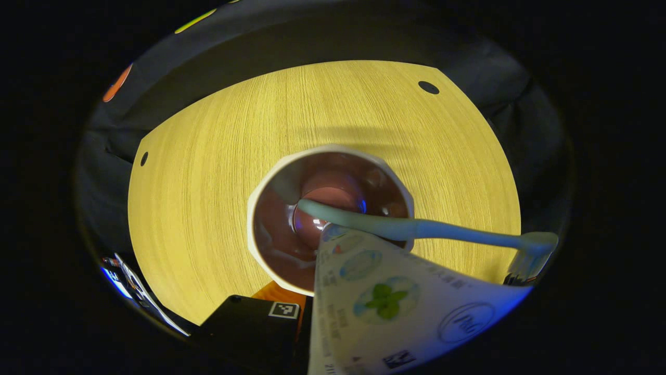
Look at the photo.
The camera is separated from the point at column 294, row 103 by 26 cm.
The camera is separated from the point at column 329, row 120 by 25 cm.
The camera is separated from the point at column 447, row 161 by 23 cm.
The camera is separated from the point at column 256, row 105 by 26 cm.
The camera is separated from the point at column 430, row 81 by 27 cm.
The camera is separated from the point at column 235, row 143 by 25 cm.
